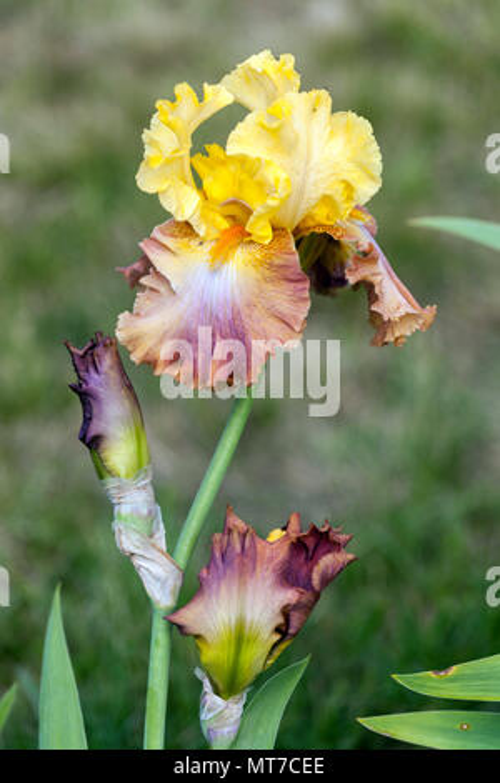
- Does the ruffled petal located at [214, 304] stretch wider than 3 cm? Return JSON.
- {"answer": true}
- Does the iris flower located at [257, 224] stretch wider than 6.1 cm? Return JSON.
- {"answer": true}
